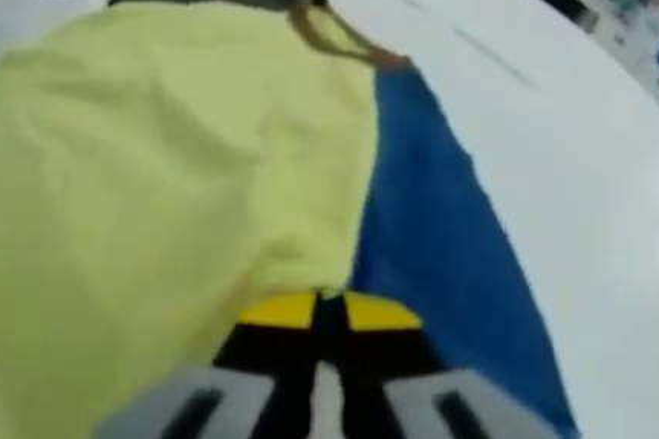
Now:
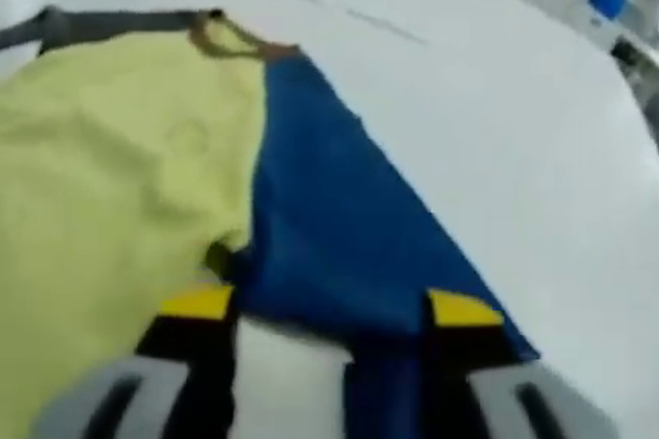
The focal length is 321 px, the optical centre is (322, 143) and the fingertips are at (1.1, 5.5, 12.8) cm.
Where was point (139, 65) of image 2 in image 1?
[228, 40]
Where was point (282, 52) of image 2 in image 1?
[394, 62]
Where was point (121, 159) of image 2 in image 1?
[197, 145]
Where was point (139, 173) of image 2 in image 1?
[219, 160]
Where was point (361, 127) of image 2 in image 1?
[472, 167]
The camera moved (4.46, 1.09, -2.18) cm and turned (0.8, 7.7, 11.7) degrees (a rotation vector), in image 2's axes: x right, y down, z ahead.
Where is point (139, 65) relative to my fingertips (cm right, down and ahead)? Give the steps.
In image 1: (228, 40)
Lens distortion: too large to triangulate
Estimated depth: about 26.5 cm
Right of the camera: about -17.5 cm
Down from the camera: about -7.6 cm
From the fingertips = (right, down, depth) - fingertips = (-17.5, -7.6, 26.5) - (1.1, 5.5, 12.8) = (-18.6, -13.1, 13.7) cm
Would closing now pinch that exact spot? no
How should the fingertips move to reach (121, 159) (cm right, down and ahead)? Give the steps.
In image 1: (197, 145)
Lens distortion: too large to triangulate
Estimated depth: about 18.9 cm
Right of the camera: about -13.8 cm
Down from the camera: about 1.1 cm
From the fingertips = (right, down, depth) - fingertips = (-13.8, 1.1, 18.9) - (1.1, 5.5, 12.8) = (-14.9, -4.4, 6.1) cm
Would closing now pinch that exact spot? no
